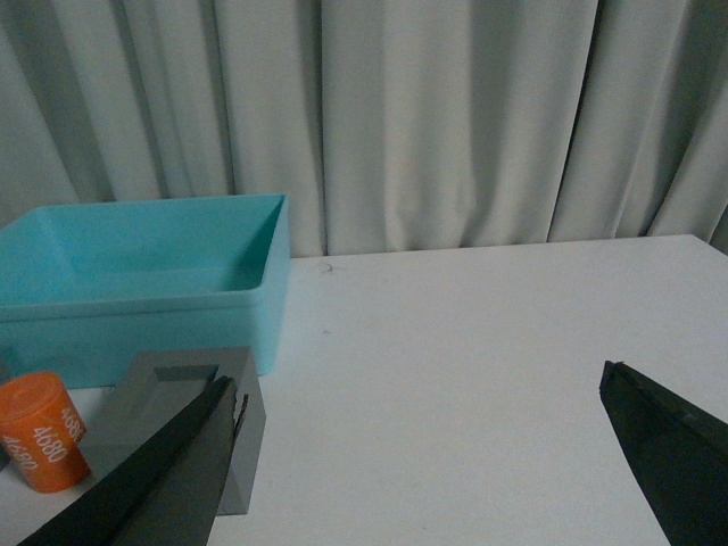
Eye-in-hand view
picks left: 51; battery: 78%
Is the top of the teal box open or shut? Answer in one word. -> Open
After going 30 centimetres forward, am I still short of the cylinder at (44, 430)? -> Nope.
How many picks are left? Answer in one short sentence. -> There are 51 picks left.
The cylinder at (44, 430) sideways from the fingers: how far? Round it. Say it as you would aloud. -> Left twenty-three centimetres.
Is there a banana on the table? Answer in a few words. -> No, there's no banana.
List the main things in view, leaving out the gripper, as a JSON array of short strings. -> ["teal box", "orange cylinder", "grey block", "white table", "grey curtain"]
